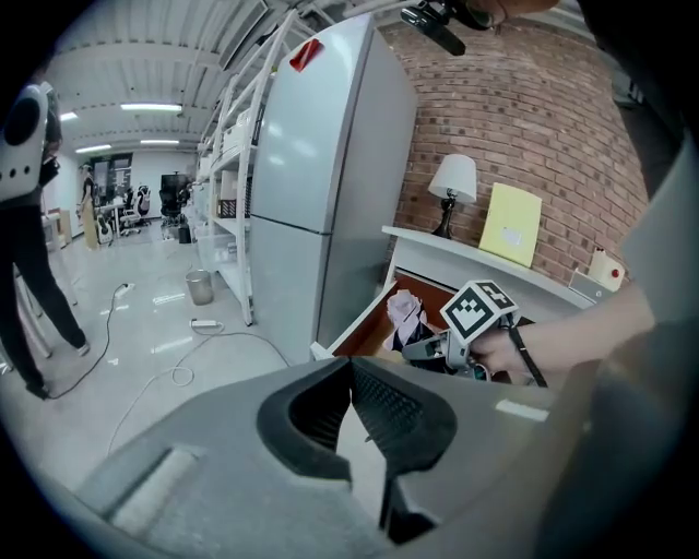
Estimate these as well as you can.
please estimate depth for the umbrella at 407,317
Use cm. I'd estimate 33.0 centimeters.
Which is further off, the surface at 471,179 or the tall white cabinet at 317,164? the surface at 471,179
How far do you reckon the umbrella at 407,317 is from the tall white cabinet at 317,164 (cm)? approx 45.4 centimeters
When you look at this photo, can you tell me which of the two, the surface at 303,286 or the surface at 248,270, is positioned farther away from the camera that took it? The surface at 248,270 is more distant.
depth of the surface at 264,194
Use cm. It's about 57.5 centimeters away.
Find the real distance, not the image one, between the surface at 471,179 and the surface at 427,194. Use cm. The distance is about 26.2 centimeters.
